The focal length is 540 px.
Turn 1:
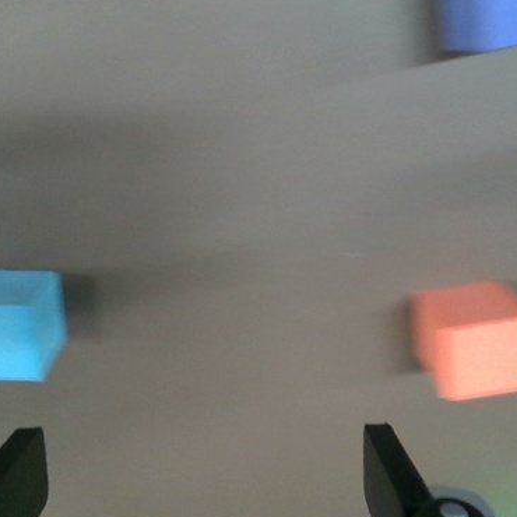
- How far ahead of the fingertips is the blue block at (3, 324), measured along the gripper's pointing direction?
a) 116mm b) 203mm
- b
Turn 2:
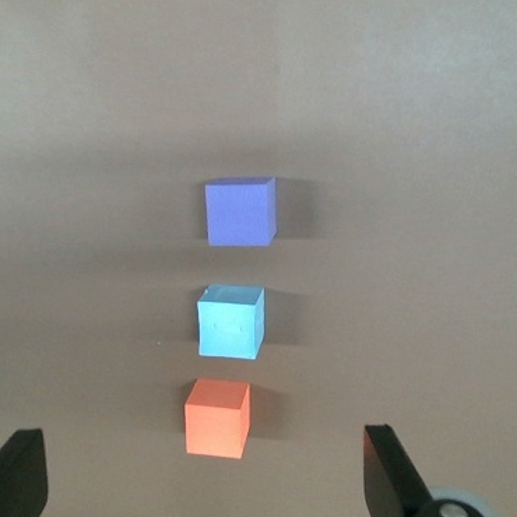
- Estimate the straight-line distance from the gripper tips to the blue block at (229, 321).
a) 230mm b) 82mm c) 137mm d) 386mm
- d
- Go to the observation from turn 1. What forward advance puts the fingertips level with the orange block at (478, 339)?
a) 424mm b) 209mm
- b
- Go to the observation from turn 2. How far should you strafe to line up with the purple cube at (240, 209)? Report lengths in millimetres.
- 14mm right
